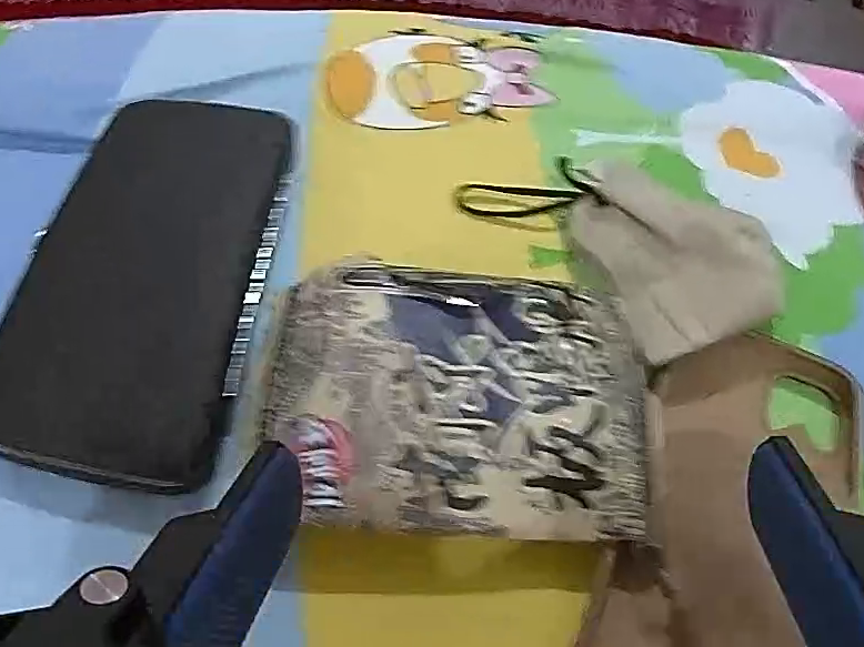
Operator: In comparison with the brown phone case @ (727,566), is the printed wrapper positioned left or right in the photo?
Robot: left
Operator: Would a person carrying the black case @ (139,294) over to the brown phone case @ (727,566) have to move it toward the right or the left side of the photo?
Robot: right
Operator: Moving the brown phone case @ (727,566) toward the printed wrapper: up or down, as seen in the picture?
Robot: up
Operator: In the image, should the printed wrapper move up or down to reach the black case @ (139,294)?
Robot: up
Operator: Does the printed wrapper stay within the width that fits between gripper fingers opened to 9 in?
Robot: Yes
